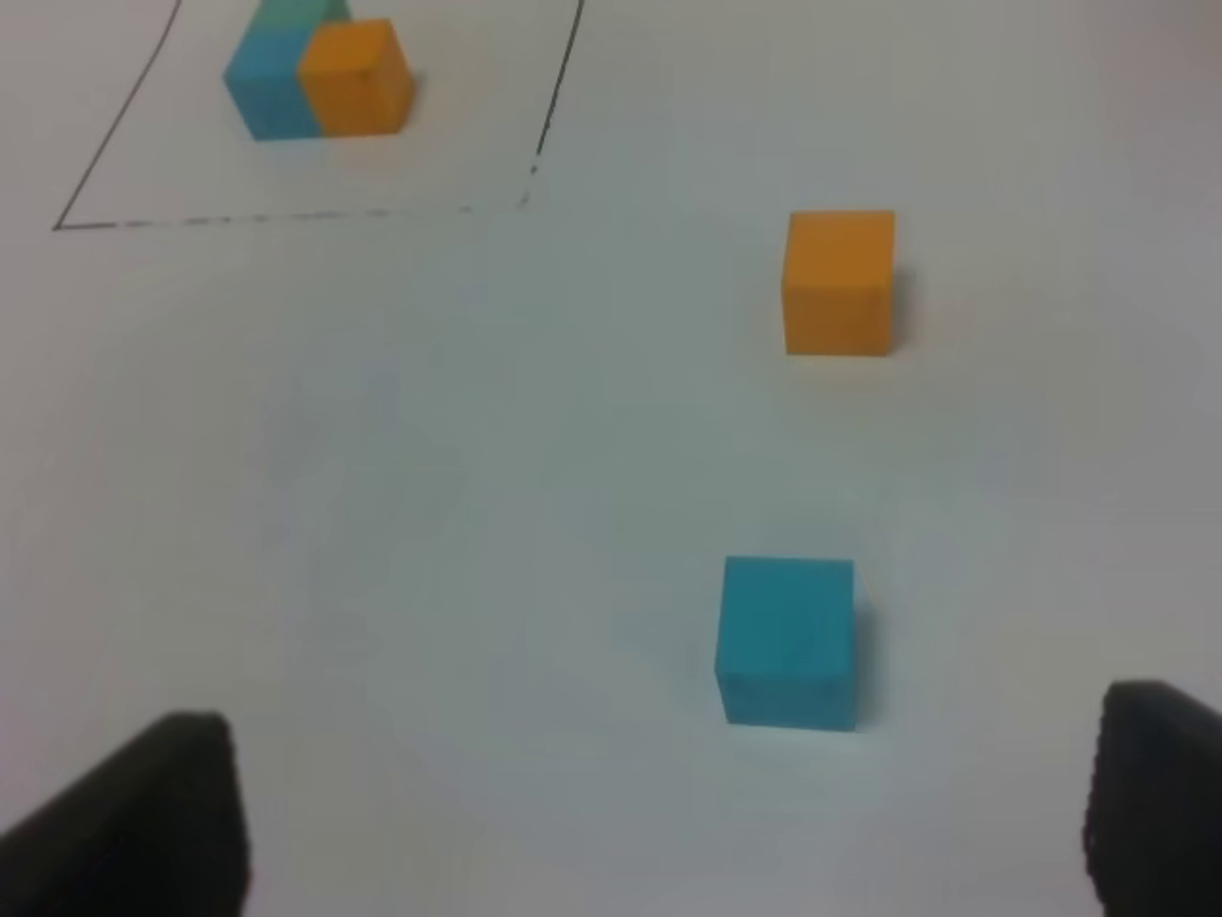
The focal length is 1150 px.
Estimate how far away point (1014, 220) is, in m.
0.495
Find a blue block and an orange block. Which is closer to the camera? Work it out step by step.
Blue block: at (787, 642), depth ≈ 35.3 cm
Orange block: at (839, 285), depth ≈ 43.3 cm
Compare the depths: 35.3 < 43.3
Closer: blue block
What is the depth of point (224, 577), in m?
0.457
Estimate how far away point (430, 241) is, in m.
0.559
